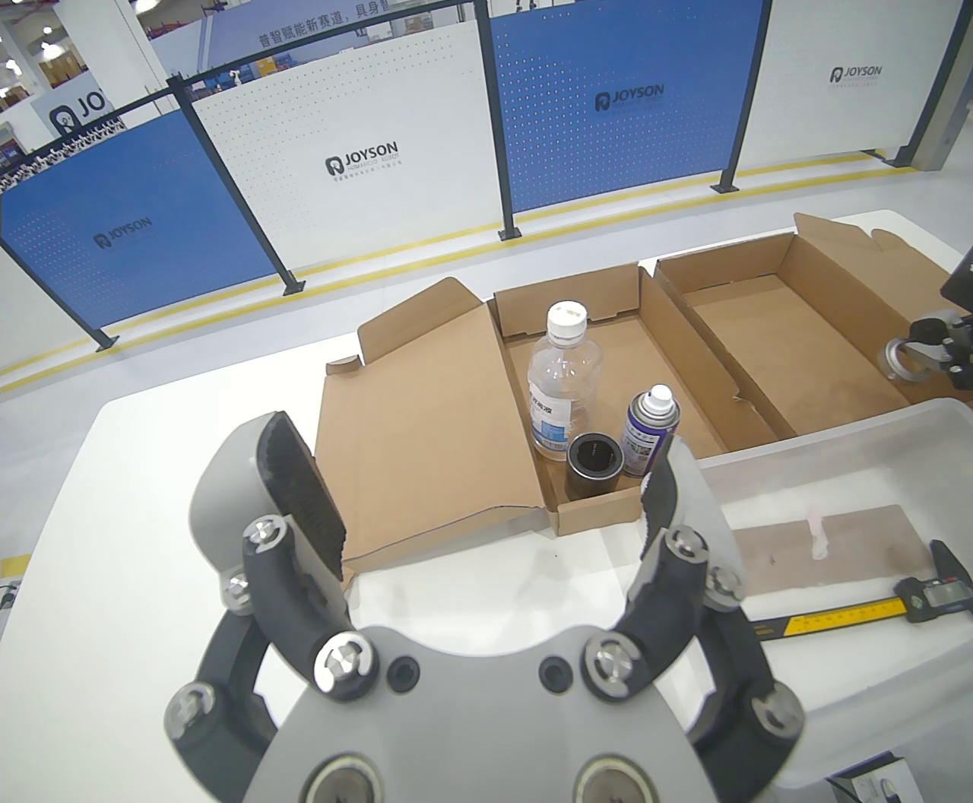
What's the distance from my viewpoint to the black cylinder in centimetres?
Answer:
34.4 cm
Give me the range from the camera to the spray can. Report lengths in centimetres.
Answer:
31.2 cm
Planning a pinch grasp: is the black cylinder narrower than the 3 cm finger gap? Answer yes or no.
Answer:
no
